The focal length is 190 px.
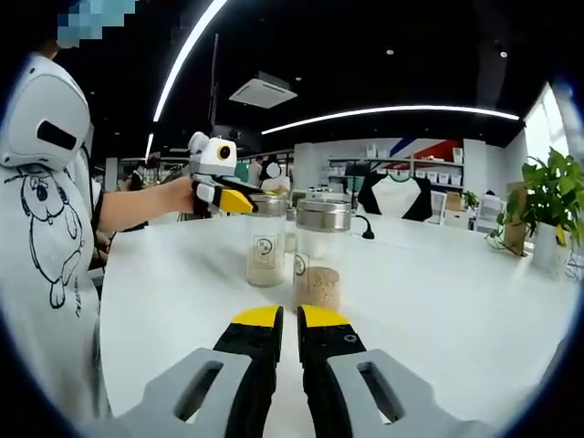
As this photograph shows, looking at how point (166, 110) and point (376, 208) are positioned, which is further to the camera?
point (166, 110)

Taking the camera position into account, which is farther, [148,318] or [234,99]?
[234,99]

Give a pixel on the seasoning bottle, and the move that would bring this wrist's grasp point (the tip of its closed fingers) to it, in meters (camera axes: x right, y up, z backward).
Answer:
(266,248), offset (-0.040, 0.019, -0.096)

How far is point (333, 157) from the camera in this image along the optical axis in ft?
17.11

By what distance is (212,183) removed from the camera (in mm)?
252

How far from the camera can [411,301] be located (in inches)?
7.99

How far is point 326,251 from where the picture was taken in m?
0.17

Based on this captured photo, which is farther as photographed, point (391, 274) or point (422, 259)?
point (422, 259)

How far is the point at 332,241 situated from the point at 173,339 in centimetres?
17.9

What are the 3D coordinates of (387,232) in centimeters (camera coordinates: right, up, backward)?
(33.4, -4.9, -60.7)

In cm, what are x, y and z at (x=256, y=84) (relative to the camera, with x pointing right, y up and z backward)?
(-56.4, 219.8, -256.4)

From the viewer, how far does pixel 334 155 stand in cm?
521.6

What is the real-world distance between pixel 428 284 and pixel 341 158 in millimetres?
5338

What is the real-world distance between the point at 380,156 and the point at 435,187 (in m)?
1.78

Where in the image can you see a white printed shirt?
(41, 237)

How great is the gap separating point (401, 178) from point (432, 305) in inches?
42.40

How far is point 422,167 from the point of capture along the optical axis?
4.02 m

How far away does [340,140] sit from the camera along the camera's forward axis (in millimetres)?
5110

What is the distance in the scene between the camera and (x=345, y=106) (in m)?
3.70
